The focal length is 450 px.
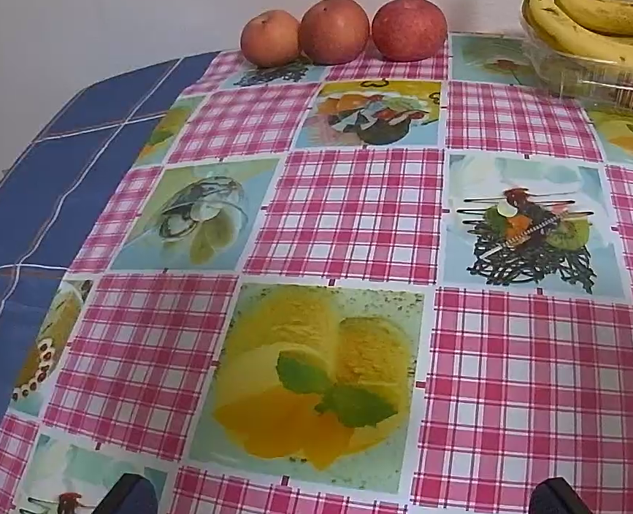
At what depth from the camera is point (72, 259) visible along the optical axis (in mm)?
353

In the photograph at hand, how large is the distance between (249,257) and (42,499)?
0.214 metres

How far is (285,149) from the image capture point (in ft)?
1.210

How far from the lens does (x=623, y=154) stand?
29.0 centimetres

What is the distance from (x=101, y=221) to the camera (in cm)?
37.5

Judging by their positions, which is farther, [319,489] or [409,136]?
[409,136]

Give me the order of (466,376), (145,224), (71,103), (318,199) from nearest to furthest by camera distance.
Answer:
(466,376)
(318,199)
(145,224)
(71,103)

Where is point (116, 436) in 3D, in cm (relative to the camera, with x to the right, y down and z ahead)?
(-12.3, 10.2, 23.6)

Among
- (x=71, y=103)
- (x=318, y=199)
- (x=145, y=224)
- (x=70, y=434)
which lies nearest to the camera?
(x=70, y=434)

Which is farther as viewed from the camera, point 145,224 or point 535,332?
point 145,224

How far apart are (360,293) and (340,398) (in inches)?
2.62

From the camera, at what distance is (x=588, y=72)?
31.4cm

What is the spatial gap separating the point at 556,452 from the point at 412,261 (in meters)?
0.140

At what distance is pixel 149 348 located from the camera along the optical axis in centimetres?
27.2

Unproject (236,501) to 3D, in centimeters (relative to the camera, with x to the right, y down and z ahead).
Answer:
(-4.2, 12.0, 19.8)

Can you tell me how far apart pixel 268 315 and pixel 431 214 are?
4.96 inches

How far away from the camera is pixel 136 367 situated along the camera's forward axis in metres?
0.264

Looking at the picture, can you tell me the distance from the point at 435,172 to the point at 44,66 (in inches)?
27.87

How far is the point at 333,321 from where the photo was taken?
10.03 inches

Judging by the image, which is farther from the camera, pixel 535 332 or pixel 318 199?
pixel 318 199

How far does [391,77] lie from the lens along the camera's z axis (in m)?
0.424

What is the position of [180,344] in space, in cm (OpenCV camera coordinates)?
(-8.5, 5.2, 26.8)

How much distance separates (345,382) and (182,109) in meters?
0.369
